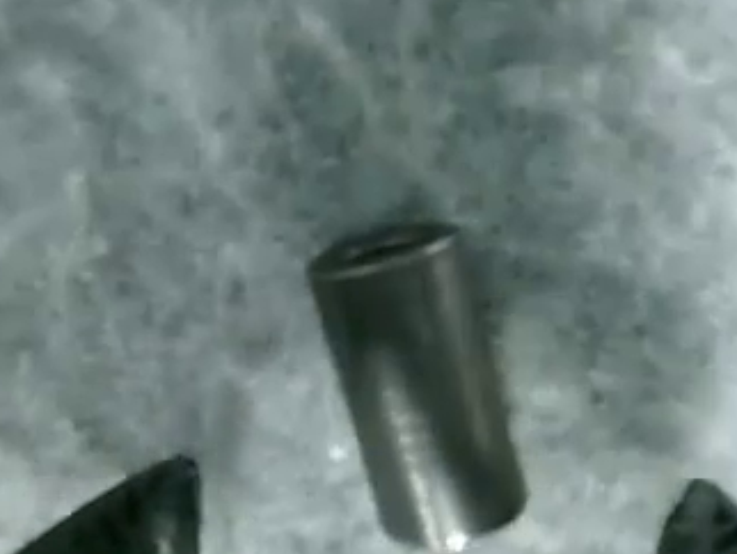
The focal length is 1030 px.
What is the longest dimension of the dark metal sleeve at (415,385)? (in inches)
roughly 1.5 inches

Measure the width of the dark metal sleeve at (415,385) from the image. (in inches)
roughly 0.7 inches

